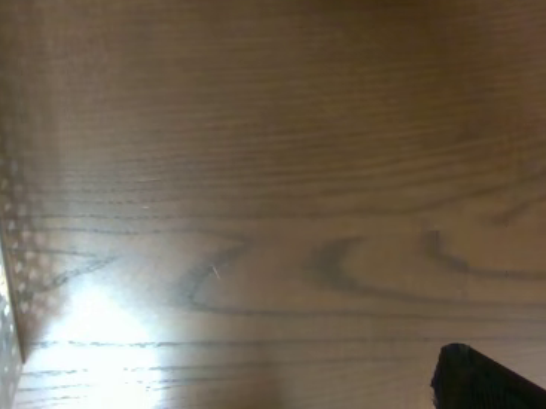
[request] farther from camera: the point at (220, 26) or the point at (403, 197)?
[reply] the point at (403, 197)
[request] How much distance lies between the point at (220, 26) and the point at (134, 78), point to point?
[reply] 59 millimetres
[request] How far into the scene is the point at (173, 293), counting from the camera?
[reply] 313 millimetres
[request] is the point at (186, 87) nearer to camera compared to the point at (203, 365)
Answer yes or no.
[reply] yes
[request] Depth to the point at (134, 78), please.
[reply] 276 millimetres
